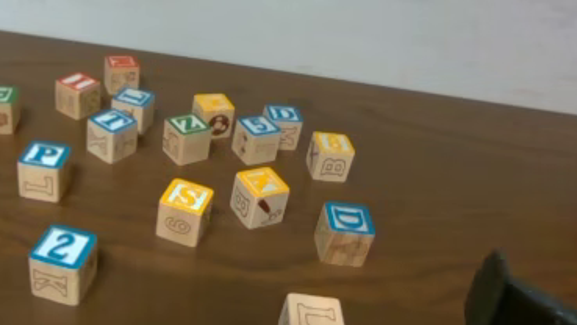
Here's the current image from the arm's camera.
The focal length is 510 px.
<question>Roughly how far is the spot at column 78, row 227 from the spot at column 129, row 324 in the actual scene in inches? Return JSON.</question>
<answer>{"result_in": 3.4}</answer>
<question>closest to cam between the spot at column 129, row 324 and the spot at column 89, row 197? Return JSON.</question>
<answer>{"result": "spot at column 129, row 324"}</answer>
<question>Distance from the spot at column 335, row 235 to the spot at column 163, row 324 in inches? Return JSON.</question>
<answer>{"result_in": 4.9}</answer>
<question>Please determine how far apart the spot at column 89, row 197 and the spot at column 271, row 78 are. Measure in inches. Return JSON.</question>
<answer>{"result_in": 11.7}</answer>
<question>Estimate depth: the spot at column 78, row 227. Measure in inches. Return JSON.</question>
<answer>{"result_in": 13.1}</answer>
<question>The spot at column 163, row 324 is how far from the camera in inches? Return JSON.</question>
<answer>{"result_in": 11.3}</answer>
